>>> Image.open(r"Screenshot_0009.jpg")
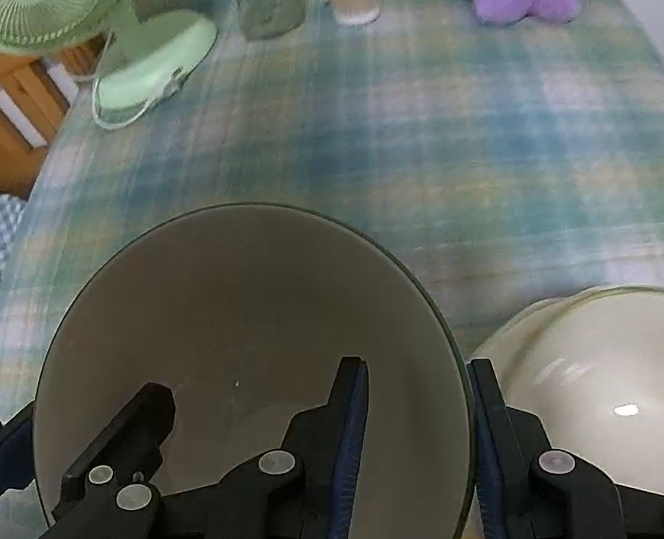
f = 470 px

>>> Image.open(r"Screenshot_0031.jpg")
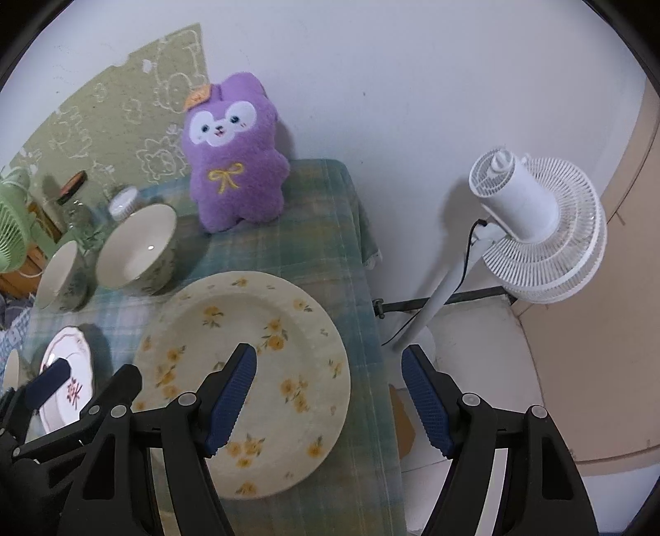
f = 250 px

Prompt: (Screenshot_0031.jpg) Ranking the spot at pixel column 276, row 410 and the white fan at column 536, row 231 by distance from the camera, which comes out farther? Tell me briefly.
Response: The white fan at column 536, row 231, I'd say.

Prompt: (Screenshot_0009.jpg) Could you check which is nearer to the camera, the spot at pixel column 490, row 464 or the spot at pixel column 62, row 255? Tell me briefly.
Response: That's the spot at pixel column 490, row 464.

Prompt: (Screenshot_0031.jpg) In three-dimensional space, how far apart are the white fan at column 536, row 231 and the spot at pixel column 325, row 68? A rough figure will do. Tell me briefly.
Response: Roughly 16 in.

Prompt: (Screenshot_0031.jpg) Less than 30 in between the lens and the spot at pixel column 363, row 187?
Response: yes

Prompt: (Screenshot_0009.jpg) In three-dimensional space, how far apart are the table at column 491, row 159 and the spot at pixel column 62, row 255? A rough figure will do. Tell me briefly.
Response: Around 16 in, point to point.

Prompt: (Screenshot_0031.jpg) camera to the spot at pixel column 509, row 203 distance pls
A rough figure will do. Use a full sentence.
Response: The spot at pixel column 509, row 203 sits about 11 in away.

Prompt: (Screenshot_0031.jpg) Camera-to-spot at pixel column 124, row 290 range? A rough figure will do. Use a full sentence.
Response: The spot at pixel column 124, row 290 sits about 8 in away.

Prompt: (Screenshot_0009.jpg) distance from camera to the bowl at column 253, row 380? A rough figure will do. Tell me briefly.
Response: The depth is 6 in.

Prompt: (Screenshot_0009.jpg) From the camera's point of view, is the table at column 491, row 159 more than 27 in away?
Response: no

